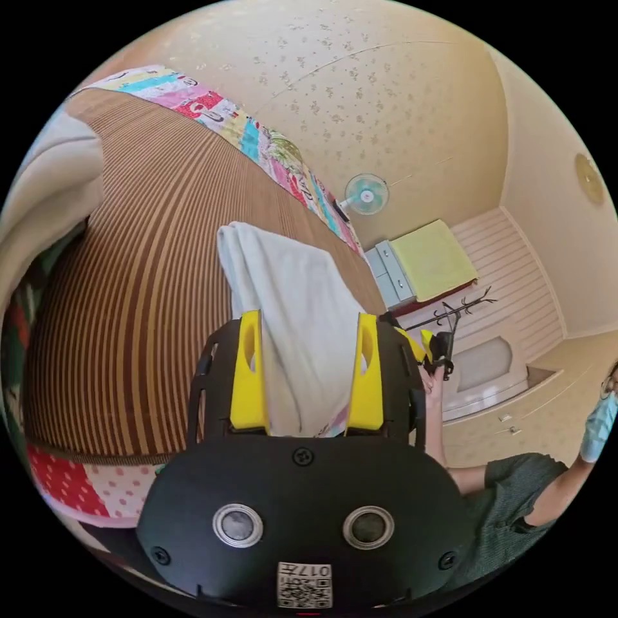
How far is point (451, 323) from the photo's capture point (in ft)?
6.88

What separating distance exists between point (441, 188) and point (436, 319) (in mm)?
1768

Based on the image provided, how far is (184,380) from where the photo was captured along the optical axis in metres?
0.16

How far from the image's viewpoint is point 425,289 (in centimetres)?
212.9

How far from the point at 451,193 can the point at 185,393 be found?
10.014ft

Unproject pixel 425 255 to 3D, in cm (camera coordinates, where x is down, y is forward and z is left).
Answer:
(-85.1, 217.3, -159.3)

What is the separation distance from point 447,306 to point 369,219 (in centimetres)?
160.4

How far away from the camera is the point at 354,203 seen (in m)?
1.46

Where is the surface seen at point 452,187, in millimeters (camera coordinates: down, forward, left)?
(-1680, 1564, -1824)

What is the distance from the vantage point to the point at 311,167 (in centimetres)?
130.2

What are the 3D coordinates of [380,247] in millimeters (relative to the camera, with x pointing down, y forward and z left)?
(-1003, 2445, -992)

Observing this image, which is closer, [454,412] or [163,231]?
[163,231]

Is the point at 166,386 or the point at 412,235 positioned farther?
the point at 412,235

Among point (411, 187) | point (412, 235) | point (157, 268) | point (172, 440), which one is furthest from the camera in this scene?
point (412, 235)

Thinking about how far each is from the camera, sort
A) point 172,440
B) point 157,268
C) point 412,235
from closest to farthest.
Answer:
point 172,440
point 157,268
point 412,235

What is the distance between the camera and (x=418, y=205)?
1888mm

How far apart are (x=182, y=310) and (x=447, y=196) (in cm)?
298.0

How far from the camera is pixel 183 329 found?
182 mm

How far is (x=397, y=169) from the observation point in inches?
55.20

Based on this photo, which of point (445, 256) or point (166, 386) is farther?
point (445, 256)

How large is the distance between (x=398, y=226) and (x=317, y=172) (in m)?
1.47

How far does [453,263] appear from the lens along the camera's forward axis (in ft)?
6.36

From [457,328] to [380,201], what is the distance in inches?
78.47
